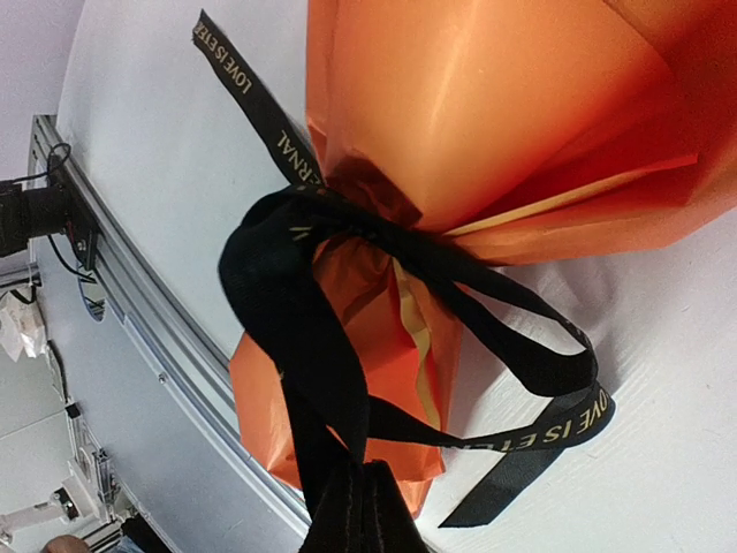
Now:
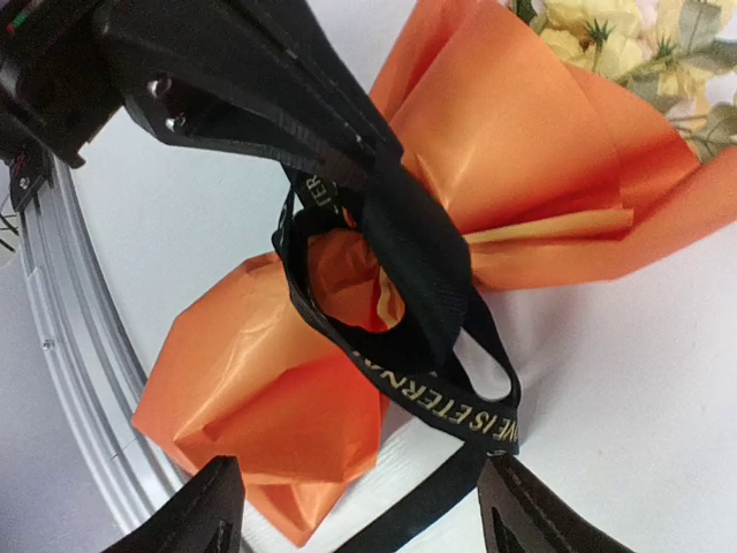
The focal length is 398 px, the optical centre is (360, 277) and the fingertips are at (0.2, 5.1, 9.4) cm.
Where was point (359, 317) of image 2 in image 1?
[387, 336]
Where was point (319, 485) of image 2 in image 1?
[407, 482]
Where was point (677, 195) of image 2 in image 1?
out of view
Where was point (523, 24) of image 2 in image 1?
out of view
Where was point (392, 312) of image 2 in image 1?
[419, 316]
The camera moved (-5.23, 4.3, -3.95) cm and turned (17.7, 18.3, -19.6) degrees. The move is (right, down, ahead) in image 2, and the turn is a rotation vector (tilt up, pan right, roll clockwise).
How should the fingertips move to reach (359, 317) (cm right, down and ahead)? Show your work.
Same point in image 1: (387, 336)
Lens distortion: small
With the camera's turn undone = (387, 336) rotated by (-17.7, -18.3, 19.6) degrees = (207, 459)
Shift in x = 207 - 359 = -152 px
Pixels from centre = 207 - 360 = -153 px
Depth = (focal length * move right - pixels from centre * move ahead) / shift = (398 * (-5.23) - (-153) * (-3.95)) / (-152) = (-2081.54 - 604.35) / (-152) = -2685.89 / (-152) = 17.7 cm
Right of the camera = (x - centre x) * depth / focal length = (359 - 360) * 17.7 / 398 = 0.0 cm
Down from the camera = (y - centre y) * depth / focal length = (317 - 277) * 17.7 / 398 = 1.8 cm
From the fingertips = (right, down, depth) - fingertips = (0.0, 1.8, 17.7) - (0.2, 5.1, 9.4) = (-0.2, -3.3, 8.3) cm
Would the fingertips close on that exact spot? no
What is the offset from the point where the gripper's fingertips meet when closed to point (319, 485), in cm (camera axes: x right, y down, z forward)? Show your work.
Same point in image 1: (407, 482)
Lens distortion: noticeable, but triangulation still works here
With the camera's turn undone = (407, 482) rotated by (-17.7, -18.3, 19.6) degrees = (154, 670)
Shift in y = 670 - 485 = 185 px
Pixels from centre = 670 - 277 = 393 px
Depth = (focal length * move down - pixels from centre * move ahead) / shift = (398 * 4.3 - 393 * (-3.95)) / 185 = (1711.4 - (-1552.35)) / 185 = 3263.75 / 185 = 17.6 cm
Right of the camera ~ -2.0 cm
Down from the camera ~ 10.2 cm
From the fingertips = (right, down, depth) - fingertips = (-2.0, 10.2, 17.6) - (0.2, 5.1, 9.4) = (-2.2, 5.1, 8.2) cm
Would the fingertips close on that exact spot? no
